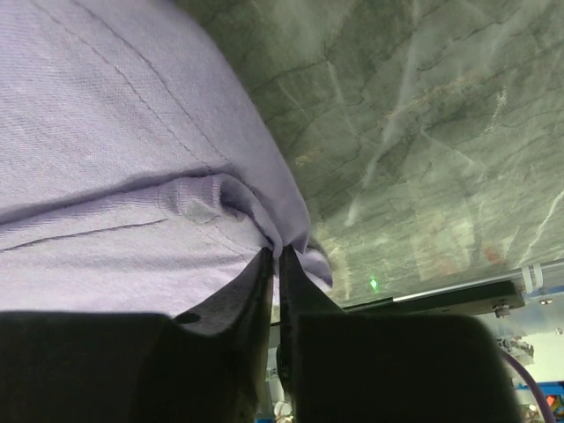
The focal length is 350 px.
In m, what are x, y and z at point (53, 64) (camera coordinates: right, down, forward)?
(-0.043, -0.027, 0.063)

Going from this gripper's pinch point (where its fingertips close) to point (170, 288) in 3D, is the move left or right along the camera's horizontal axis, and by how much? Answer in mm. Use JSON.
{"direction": "left", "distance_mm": 53}

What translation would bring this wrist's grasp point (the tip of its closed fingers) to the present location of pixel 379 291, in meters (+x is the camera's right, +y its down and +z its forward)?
(0.068, 0.038, 0.090)

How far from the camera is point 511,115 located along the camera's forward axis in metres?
0.086

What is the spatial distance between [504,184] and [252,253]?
0.096 metres

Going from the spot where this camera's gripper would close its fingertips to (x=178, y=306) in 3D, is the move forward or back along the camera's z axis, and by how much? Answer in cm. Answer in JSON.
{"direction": "forward", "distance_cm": 4.8}

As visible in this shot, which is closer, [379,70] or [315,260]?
[379,70]

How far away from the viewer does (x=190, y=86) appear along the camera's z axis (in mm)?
70

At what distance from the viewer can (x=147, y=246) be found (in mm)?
126

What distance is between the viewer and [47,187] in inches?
3.64

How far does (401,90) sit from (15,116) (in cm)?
8.2

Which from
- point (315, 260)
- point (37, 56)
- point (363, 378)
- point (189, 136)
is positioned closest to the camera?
point (363, 378)

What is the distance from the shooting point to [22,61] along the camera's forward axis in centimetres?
6.1

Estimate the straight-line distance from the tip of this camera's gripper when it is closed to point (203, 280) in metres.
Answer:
0.041

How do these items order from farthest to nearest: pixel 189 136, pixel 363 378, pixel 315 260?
pixel 315 260 > pixel 189 136 > pixel 363 378

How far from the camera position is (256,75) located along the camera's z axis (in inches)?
2.74

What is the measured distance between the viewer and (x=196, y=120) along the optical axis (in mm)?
79

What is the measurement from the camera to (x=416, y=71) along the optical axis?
72 mm

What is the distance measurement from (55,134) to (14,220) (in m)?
0.045

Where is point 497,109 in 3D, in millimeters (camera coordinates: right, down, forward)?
(51, -25, 84)

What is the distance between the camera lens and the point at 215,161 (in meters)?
0.092

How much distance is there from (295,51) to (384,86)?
22mm

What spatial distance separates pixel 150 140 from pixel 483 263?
0.629 feet

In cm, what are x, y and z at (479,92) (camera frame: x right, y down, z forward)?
(4.4, -2.7, 7.8)

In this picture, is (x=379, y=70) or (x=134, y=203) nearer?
(x=379, y=70)

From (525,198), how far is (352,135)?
8.4cm

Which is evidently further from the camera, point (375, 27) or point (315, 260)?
point (315, 260)
